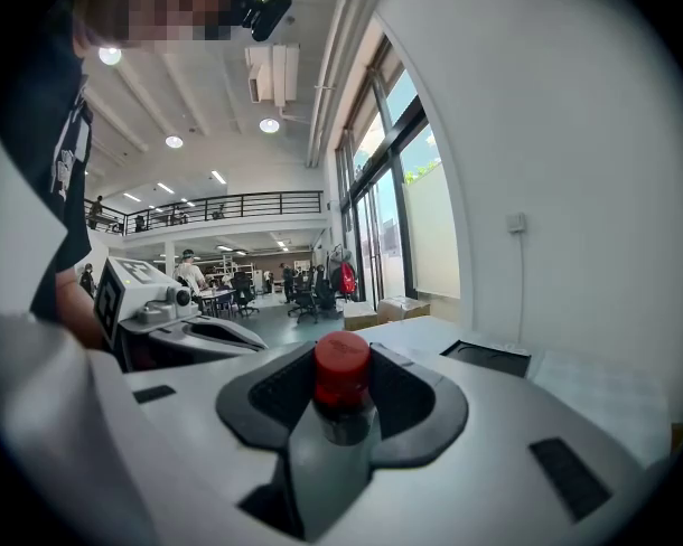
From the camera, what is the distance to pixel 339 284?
3.40 m

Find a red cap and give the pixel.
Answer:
(342, 369)

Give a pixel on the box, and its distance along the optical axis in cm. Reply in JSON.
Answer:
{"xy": [487, 358], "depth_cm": 37.1}

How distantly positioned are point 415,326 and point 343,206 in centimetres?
382.9

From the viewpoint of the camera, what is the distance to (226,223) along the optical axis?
457.7 centimetres

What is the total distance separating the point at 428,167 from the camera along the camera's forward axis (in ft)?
4.75

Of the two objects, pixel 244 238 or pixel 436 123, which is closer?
pixel 436 123

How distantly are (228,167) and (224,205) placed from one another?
1.36 metres

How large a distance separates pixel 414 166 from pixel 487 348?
194.7 centimetres

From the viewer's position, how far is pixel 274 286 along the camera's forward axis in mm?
5970

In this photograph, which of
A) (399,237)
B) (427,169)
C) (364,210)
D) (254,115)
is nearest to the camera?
(427,169)

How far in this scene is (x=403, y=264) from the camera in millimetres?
1990

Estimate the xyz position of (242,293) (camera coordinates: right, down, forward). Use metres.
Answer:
(-2.596, 0.563, 4.091)

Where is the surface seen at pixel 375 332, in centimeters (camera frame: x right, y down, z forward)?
(18.5, 32.9, 89.3)

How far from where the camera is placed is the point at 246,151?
14.998ft

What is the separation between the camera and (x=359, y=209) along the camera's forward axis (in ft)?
11.04

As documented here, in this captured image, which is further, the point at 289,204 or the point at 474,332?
the point at 289,204

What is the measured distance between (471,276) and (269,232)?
210.97 inches

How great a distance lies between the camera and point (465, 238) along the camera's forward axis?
0.86 m
